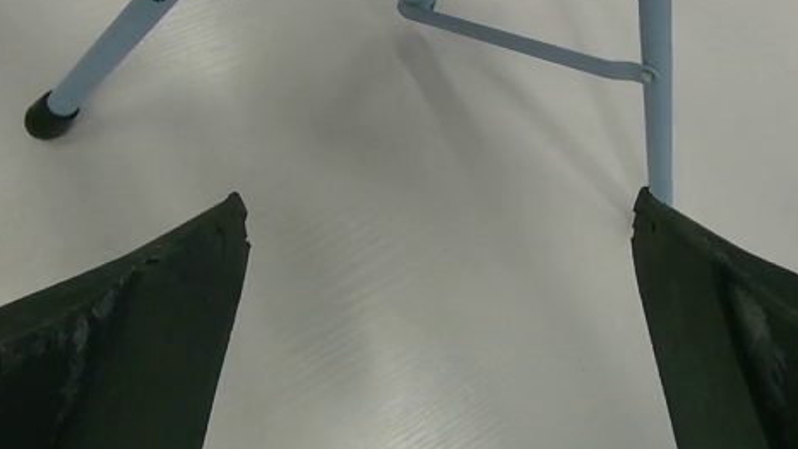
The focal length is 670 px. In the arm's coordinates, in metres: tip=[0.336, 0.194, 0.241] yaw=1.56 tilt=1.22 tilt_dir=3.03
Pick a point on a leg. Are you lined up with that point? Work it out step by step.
Leg: pixel (101, 60)
Going straight down, the gripper lands at: (335, 303)
Error right in the image ≈ -0.115 m
Error up in the image ≈ 0.097 m
Image right, in the arm's axes = (cos(yaw), sin(yaw)) = (cos(1.56), sin(1.56)) = (0.011, 1.000)
Image up, in the arm's axes = (-sin(yaw), cos(yaw)) = (-1.000, 0.011)
Move = error right × image right + error up × image up = -0.115 × (0.011, 1.000) + 0.097 × (-1.000, 0.011) = (-0.098, -0.114) m
Goal = tip + move = (0.336, 0.194) + (-0.098, -0.114) = (0.238, 0.080) m
Distance to move = √((-0.098)² + (-0.114)²) = 0.150 m
Lined up (within 0.02 m)? 0.150 ≥ 0.02, so no
